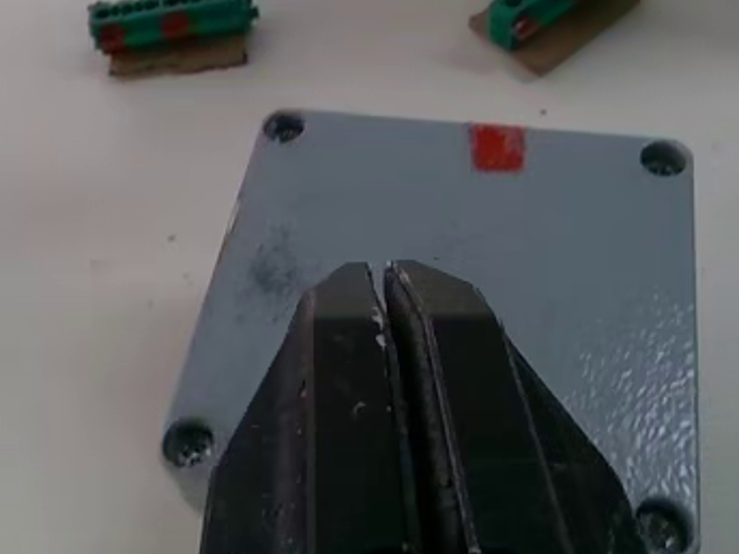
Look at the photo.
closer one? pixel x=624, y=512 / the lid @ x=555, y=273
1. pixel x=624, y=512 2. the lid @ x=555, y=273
1
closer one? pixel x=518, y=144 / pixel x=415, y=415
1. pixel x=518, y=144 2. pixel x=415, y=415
2
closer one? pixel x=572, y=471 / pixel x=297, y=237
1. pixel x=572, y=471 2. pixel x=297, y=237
1
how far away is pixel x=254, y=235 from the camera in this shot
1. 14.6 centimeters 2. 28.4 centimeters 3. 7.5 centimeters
1
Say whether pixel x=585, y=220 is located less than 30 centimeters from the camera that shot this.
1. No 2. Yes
2
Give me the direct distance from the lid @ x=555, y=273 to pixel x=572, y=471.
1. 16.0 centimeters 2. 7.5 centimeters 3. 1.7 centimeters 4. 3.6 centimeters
2
